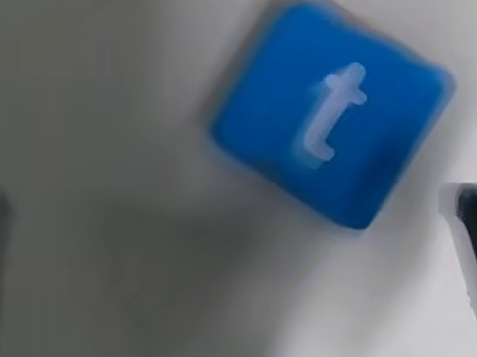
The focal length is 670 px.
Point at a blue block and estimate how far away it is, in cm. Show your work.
Pixel: (330, 109)
Edges: (251, 59), (408, 158)
Span in pixels = √((408 − 251)² + (158 − 59)²) = 186 px
True span ≈ 3.4 cm
Distance from the camera = focal length × true span ÷ span in pixels = 670 × 3.4 ÷ 186 = 12.2 cm
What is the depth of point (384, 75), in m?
0.121
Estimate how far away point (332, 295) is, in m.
0.129
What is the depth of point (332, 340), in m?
0.129
